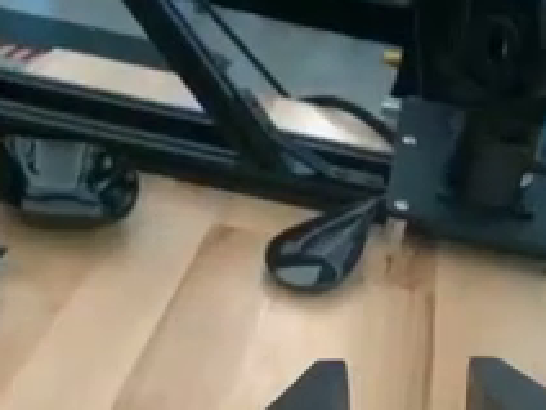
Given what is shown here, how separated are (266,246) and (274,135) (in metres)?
0.079

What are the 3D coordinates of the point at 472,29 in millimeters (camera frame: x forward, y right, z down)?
(492, 119, -103)

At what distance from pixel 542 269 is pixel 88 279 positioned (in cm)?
27.8

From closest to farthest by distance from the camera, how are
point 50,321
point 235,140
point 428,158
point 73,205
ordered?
point 50,321
point 73,205
point 235,140
point 428,158

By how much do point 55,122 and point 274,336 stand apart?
0.233 metres

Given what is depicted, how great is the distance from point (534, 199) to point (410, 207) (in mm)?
89

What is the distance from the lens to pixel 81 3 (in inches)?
129.68

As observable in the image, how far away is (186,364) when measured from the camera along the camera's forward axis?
39.1 cm

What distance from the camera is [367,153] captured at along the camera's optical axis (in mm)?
591

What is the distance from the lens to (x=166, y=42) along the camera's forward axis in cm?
51.3

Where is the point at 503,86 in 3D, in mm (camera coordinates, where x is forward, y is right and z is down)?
(484, 135, -69)

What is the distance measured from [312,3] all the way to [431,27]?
0.124 metres

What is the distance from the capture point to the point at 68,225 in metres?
0.484

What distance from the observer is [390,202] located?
0.514m

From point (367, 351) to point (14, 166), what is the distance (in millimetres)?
229

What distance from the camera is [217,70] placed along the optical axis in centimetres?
52.3

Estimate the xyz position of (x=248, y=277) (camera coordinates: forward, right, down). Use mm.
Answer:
(463, -13, 40)

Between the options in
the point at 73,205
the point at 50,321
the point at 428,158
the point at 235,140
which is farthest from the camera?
the point at 428,158

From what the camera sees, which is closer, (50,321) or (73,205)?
(50,321)

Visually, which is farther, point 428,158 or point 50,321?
point 428,158

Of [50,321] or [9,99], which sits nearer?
[50,321]

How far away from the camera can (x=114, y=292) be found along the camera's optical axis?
434mm

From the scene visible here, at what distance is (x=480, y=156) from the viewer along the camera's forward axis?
0.516 metres
